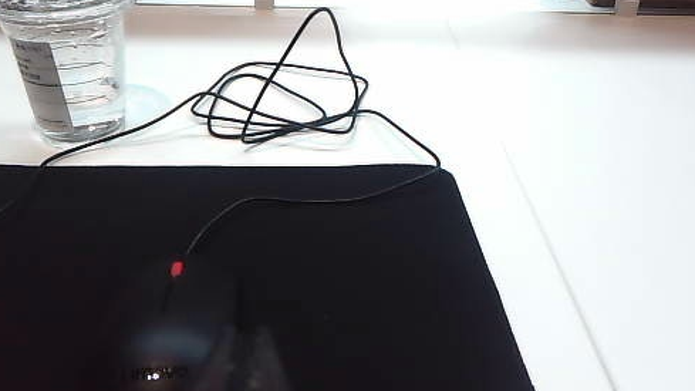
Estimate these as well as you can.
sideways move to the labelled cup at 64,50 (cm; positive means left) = 15.6
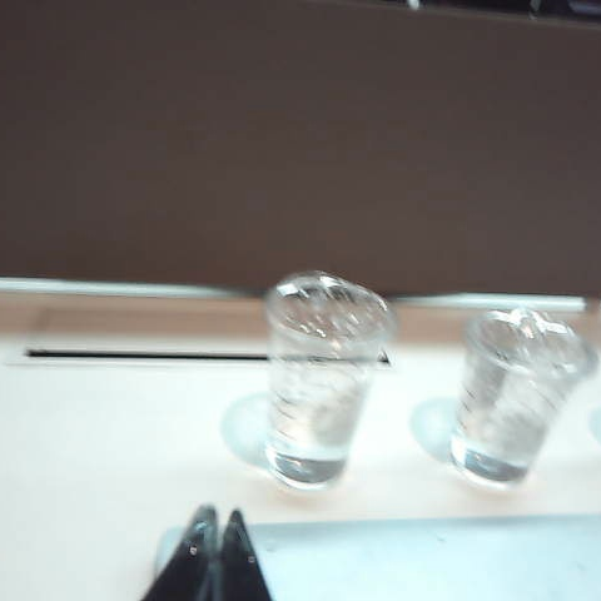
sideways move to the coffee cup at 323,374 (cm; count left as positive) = -3.8
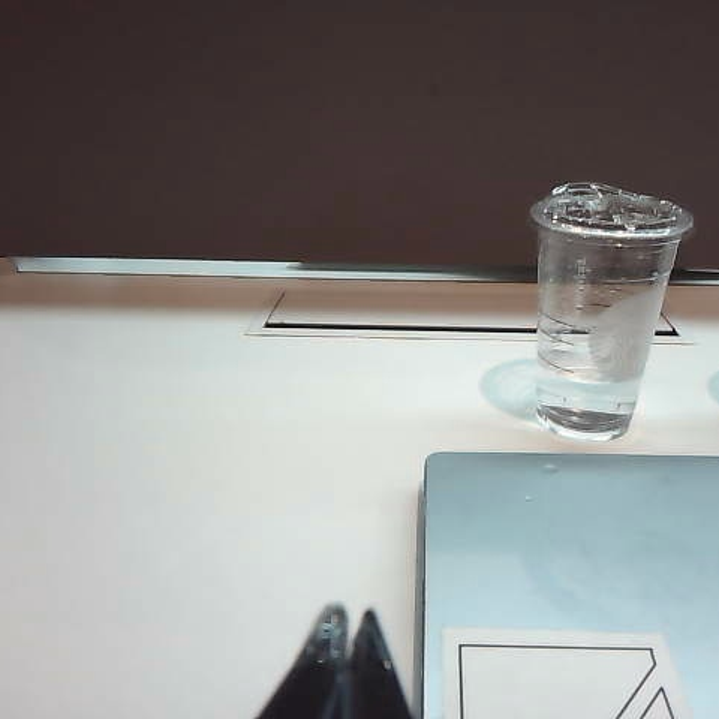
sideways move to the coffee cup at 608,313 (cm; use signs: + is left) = -12.0
